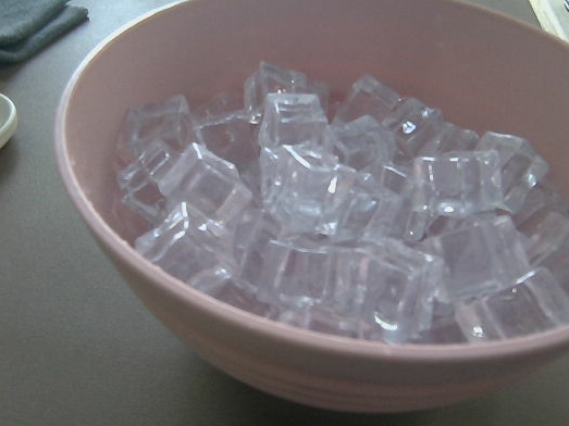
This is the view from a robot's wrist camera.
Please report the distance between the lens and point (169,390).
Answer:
around 20.0 centimeters
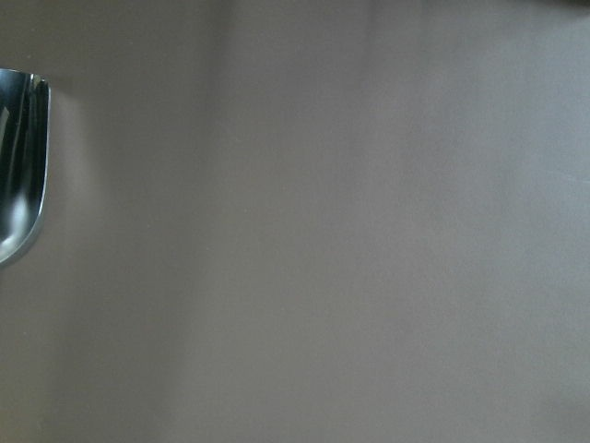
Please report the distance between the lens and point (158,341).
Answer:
around 31.8 centimeters
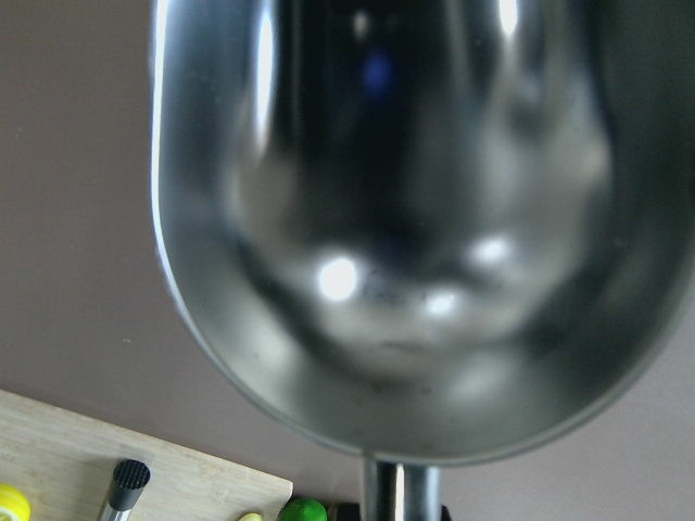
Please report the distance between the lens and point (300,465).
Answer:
around 51.7 centimeters
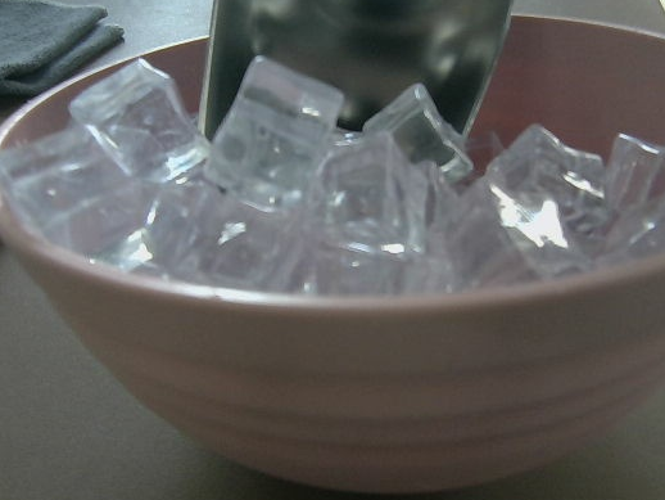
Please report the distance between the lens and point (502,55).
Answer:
around 22.2 centimeters
